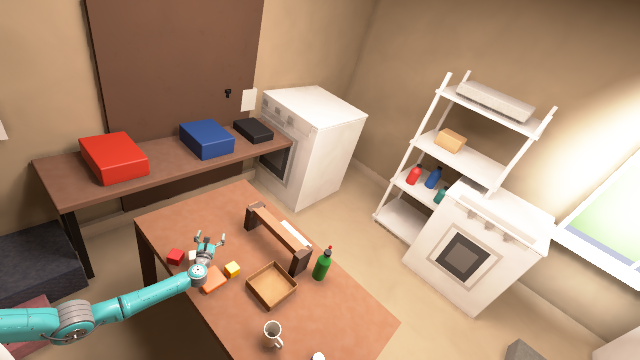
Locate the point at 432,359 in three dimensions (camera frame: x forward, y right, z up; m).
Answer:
(2.111, 0.826, -1.318)

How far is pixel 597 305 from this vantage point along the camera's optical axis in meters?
2.637

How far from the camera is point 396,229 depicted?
3051mm

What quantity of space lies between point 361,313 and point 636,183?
8.679 feet

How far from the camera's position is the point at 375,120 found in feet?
11.683

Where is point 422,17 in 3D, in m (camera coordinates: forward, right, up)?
(2.872, 1.024, 1.623)

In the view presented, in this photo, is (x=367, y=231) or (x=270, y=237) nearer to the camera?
(x=270, y=237)

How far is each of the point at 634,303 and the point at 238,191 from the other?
3421 millimetres

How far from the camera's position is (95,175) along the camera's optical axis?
169.0cm

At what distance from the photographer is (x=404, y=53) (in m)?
3.091

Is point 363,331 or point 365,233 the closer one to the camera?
point 363,331

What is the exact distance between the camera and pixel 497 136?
2755mm

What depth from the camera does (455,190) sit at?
234.0 cm

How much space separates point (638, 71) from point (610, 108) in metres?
0.277

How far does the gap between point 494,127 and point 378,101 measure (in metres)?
1.276

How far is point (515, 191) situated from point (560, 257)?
0.727 m

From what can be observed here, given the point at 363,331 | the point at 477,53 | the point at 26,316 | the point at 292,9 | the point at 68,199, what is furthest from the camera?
the point at 477,53

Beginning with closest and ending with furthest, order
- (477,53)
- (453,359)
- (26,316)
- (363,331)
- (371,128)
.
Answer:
(26,316)
(363,331)
(453,359)
(477,53)
(371,128)

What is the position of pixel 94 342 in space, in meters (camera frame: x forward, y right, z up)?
(1.661, -1.303, -0.939)

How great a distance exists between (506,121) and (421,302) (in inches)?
63.37

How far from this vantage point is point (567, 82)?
7.616 ft

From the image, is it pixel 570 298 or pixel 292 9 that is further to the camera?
pixel 570 298

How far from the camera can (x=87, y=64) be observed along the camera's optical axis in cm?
161.1
